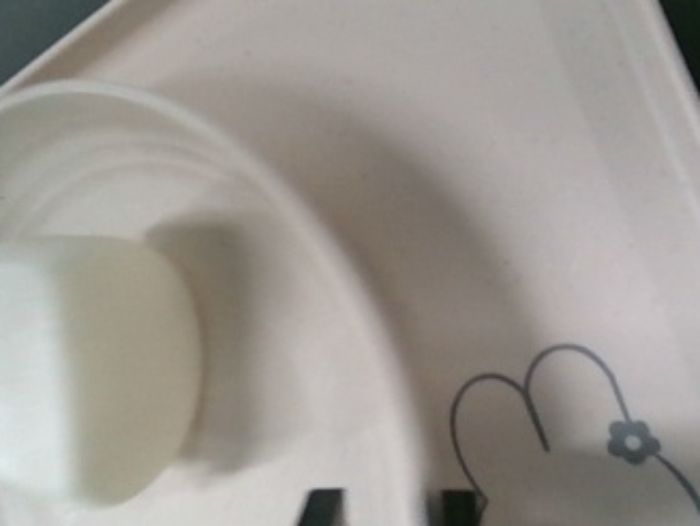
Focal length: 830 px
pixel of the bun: 80,364
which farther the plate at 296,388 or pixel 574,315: the plate at 296,388
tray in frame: 1
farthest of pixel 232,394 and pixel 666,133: pixel 232,394
